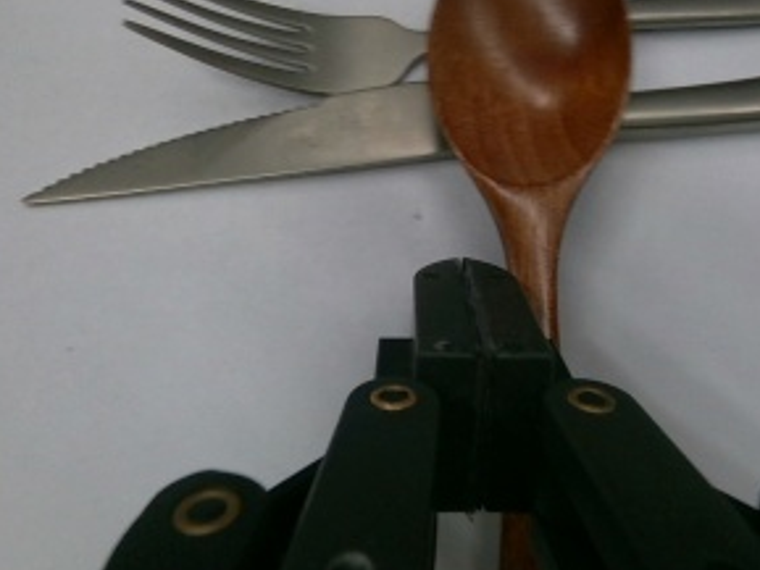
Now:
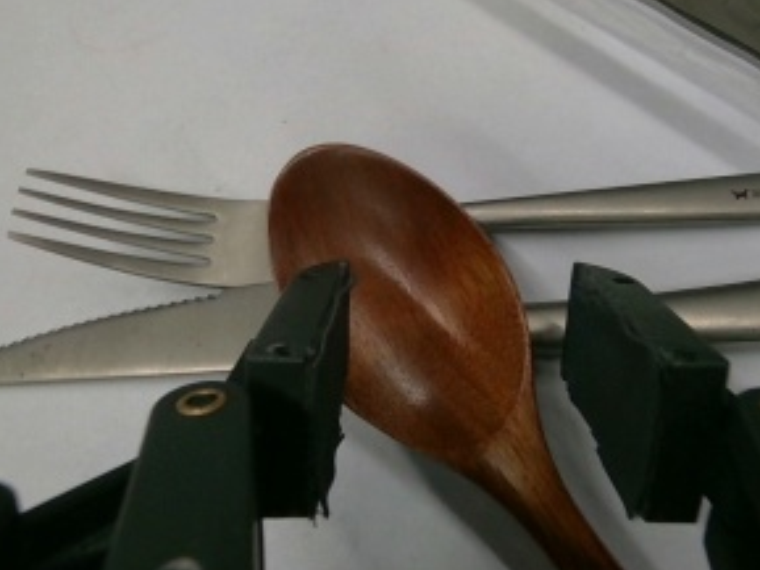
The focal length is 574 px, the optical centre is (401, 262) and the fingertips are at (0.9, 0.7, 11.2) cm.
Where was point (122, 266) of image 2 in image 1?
[229, 67]
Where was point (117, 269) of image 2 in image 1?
[225, 69]
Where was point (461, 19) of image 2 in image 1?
out of view
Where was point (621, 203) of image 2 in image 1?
[708, 5]
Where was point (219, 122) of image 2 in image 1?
out of view
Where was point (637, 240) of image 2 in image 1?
[719, 37]
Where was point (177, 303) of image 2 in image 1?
[283, 109]
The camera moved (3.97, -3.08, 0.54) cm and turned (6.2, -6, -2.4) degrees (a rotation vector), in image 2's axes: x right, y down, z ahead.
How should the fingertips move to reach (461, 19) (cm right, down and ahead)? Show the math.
In image 1: out of view, so can't triangulate
Depth ~ 16.3 cm
Right of the camera = (x - centre x) * depth / focal length = (461 - 401) * 16.3 / 574 = 1.7 cm
Down from the camera = (y - centre y) * depth / focal length = (19 - 262) * 16.3 / 574 = -6.9 cm
From the fingertips = (right, down, depth) - fingertips = (1.7, -6.9, 16.3) - (0.9, 0.7, 11.2) = (0.8, -7.6, 5.1) cm
If I closed now, would that point be between the fingertips? no
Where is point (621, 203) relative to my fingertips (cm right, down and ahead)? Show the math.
In image 1: (708, 5)
Lens distortion: small
Without the rotation = (708, 5) rotated by (-6.2, 6, 2.4) degrees = (785, 77)
Parallax in x = 785 - 621 = 164 px
Pixels from centre = 785 - 401 = 384 px
Depth = (focal length * move right - pixels from centre * move ahead) / parallax = (574 * 3.97 - 384 * 0.54) / 164 = (2278.78 - 207.36) / 164 = 2071.42 / 164 = 12.6 cm
Right of the camera = (x - centre x) * depth / focal length = (621 - 401) * 12.6 / 574 = 4.8 cm
Down from the camera = (y - centre y) * depth / focal length = (203 - 262) * 12.6 / 574 = -1.3 cm
From the fingertips = (right, down, depth) - fingertips = (4.8, -1.3, 12.6) - (0.9, 0.7, 11.2) = (3.9, -2.0, 1.4) cm
If I closed now, would that point be between the fingertips? no
